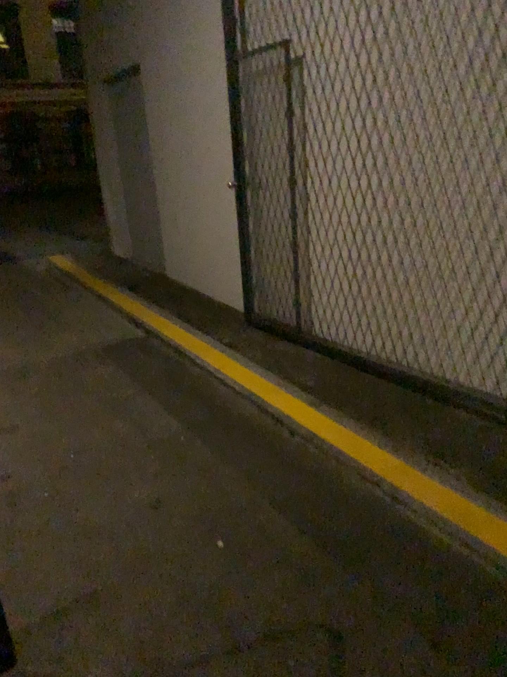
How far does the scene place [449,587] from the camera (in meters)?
1.87

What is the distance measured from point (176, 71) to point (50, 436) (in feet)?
11.4

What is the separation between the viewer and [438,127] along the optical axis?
2645 mm

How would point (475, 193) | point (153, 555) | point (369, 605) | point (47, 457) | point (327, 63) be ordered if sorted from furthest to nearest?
point (327, 63) > point (47, 457) > point (475, 193) > point (153, 555) > point (369, 605)

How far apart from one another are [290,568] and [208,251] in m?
3.40

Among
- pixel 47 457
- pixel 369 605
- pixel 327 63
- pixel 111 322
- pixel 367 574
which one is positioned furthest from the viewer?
pixel 111 322

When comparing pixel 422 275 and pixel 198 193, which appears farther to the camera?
pixel 198 193

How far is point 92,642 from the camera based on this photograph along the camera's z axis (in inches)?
68.9

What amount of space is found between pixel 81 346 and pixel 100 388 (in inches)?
33.4

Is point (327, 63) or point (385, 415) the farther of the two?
point (327, 63)

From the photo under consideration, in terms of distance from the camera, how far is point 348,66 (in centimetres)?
306

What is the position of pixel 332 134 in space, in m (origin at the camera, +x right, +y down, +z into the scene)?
(0.47, -1.15, 3.28)

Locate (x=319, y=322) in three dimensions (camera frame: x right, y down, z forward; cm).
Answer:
(45, -6, 374)

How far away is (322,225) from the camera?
354 cm

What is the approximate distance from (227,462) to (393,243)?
4.85ft

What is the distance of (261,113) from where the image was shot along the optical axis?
3.79 meters

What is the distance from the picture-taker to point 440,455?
8.36 feet

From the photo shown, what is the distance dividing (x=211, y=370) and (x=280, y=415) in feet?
2.62

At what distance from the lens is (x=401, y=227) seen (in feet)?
9.80

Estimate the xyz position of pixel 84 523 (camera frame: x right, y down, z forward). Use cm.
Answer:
(-70, 80, 232)

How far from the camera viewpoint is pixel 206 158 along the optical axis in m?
4.73

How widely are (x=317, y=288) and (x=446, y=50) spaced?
1.60m

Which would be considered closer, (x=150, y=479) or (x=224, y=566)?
(x=224, y=566)
